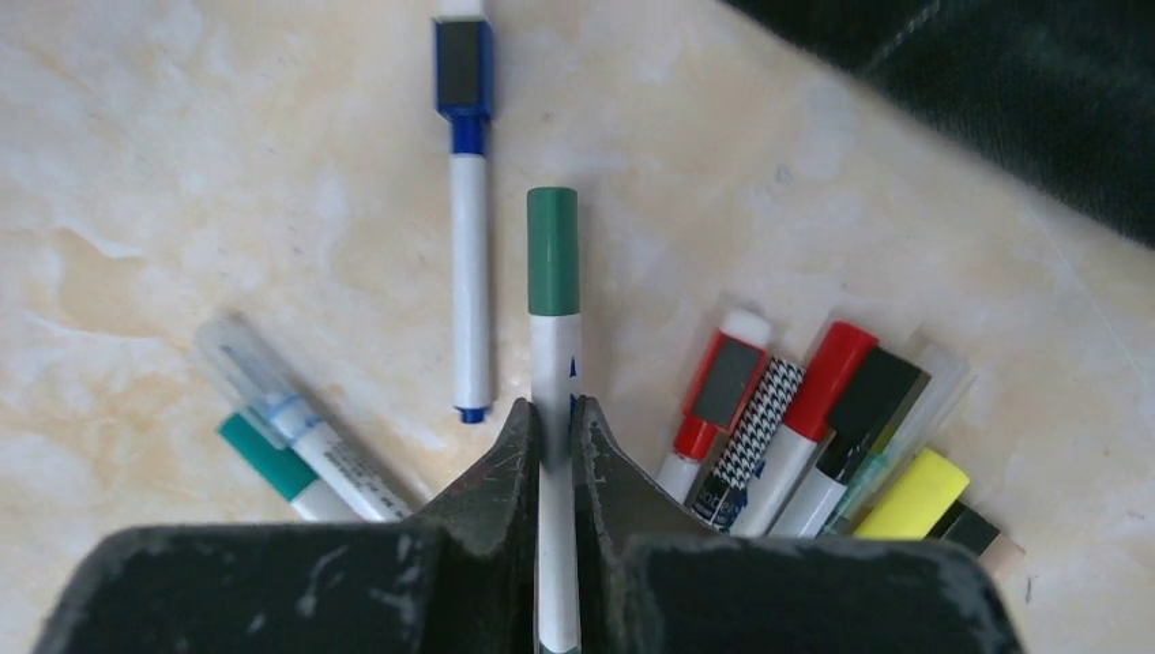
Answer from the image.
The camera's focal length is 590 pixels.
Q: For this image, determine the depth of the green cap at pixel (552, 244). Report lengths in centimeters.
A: 13.8
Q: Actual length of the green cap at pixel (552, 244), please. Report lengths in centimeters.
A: 3.0
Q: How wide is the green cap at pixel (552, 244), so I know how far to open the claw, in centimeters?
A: 1.2
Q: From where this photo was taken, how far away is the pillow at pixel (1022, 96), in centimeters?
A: 11.9
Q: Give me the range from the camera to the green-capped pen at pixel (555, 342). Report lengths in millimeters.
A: 140
